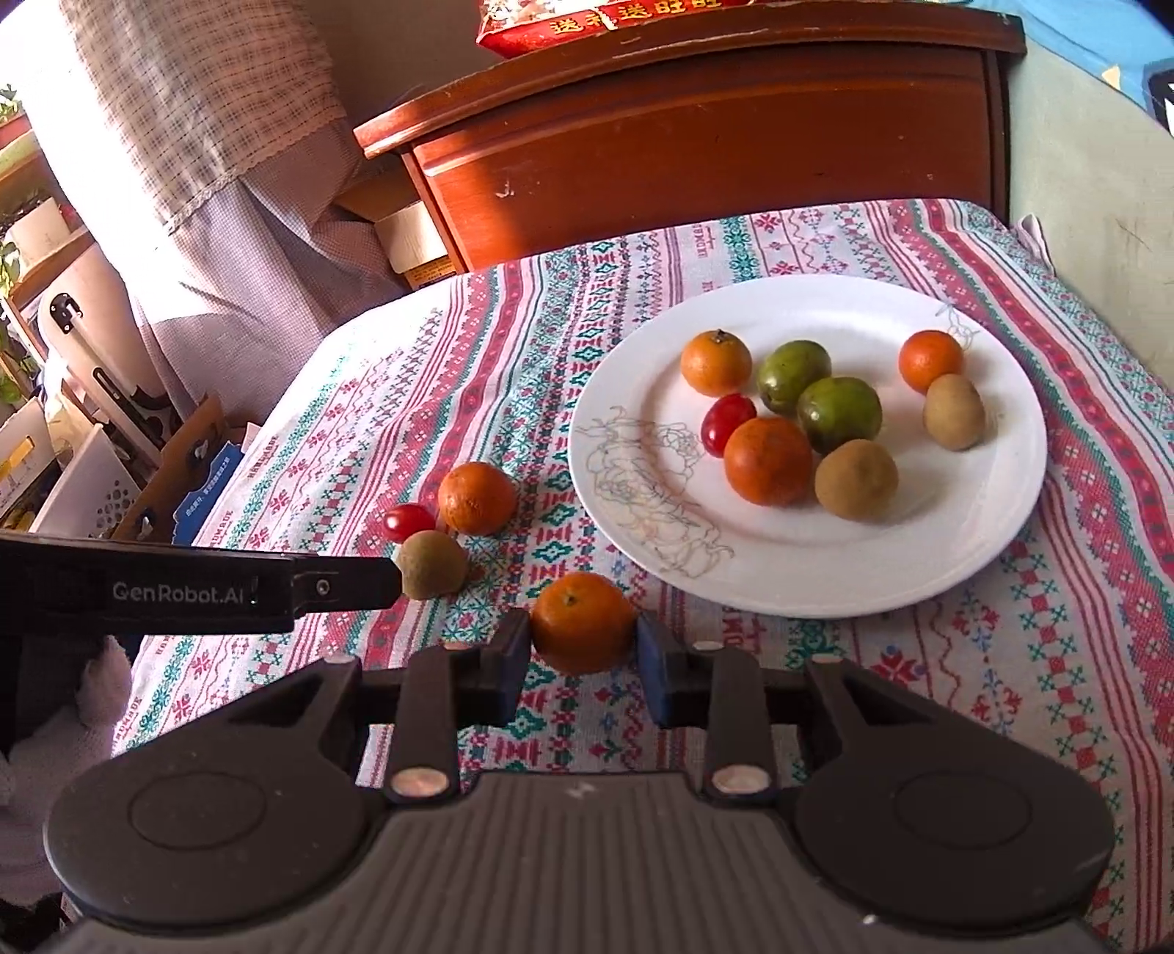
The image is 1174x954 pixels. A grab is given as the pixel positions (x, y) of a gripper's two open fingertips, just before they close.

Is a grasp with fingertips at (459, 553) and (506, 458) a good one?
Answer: No

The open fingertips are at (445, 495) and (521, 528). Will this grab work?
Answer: Yes

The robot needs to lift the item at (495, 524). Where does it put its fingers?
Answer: [[418, 533], [553, 476]]

